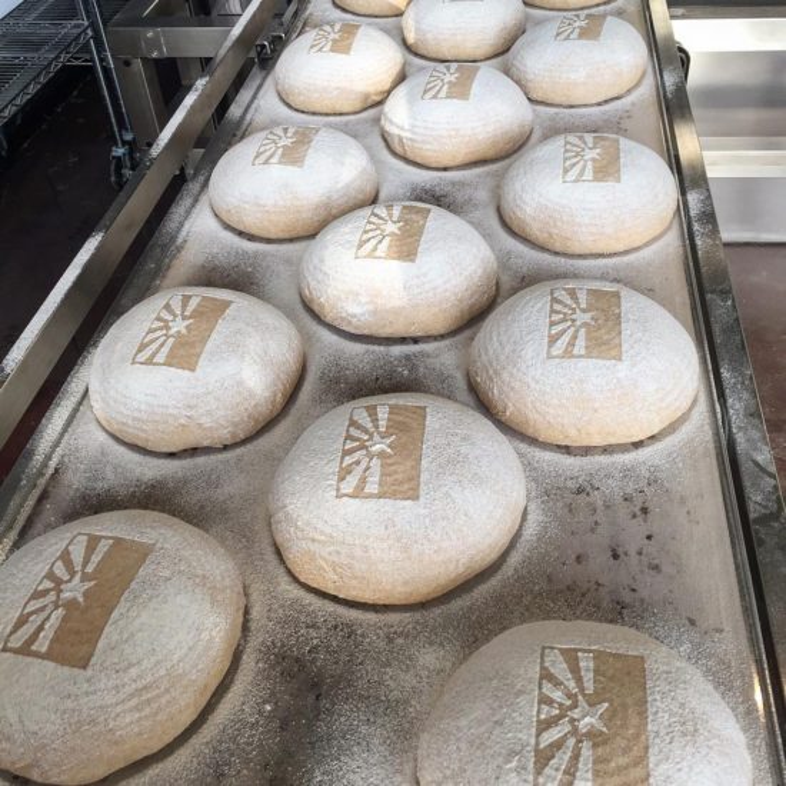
How far is the surface at [533, 385] from where the picture was taken?
(A) 0.776 metres
(B) 1.191 metres
=> B
From the camera, how far is the surface at [680, 563]?
(A) 1.094 metres
(B) 4.277 metres
(C) 2.163 metres
=> A
What's the distance from my viewpoint to the round dough loaf at [396, 499]?
(A) 0.695 metres
(B) 1.087 metres
=> B
